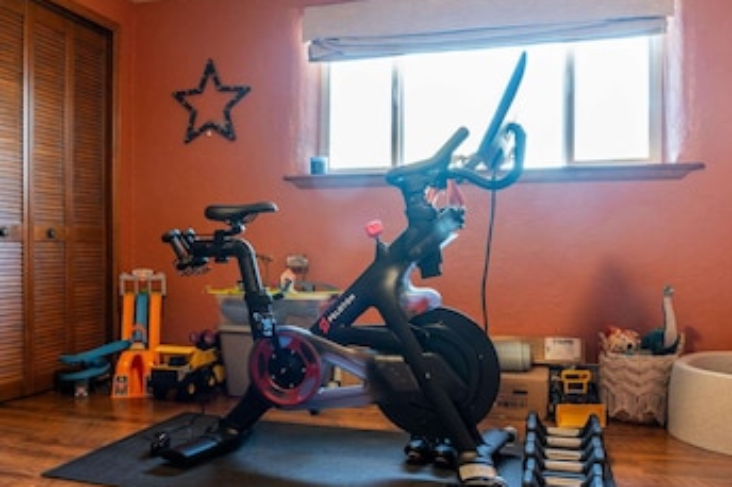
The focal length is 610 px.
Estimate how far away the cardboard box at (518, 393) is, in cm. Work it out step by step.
Opposite edges: (495, 402), (549, 402)
True size ≈ 24.3 cm
Size in pixels = 549 − 495 = 54 px
Depth = focal length × true size ÷ size in pixels = 610 × 24.3 ÷ 54 = 274.5 cm
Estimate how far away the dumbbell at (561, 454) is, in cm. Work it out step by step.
Opposite edges: (526, 454), (605, 455)
True size ≈ 27.4 cm
Size in pixels = √((605 − 526)² + (455 − 454)²) = 79 px
Depth = focal length × true size ÷ size in pixels = 610 × 27.4 ÷ 79 = 211.6 cm
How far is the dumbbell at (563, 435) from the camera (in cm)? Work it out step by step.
Opposite edges: (526, 431), (602, 432)
True size ≈ 29.0 cm
Size in pixels = √((602 − 526)² + (432 − 431)²) = 76 px
Depth = focal length × true size ÷ size in pixels = 610 × 29.0 ÷ 76 = 232.8 cm
